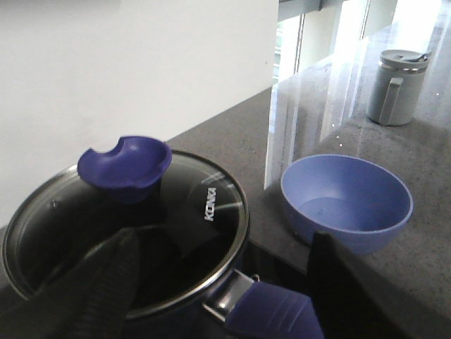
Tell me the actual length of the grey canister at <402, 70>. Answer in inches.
5.6
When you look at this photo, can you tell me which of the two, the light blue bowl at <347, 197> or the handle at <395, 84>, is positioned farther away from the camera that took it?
handle
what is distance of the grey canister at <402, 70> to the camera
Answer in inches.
24.6
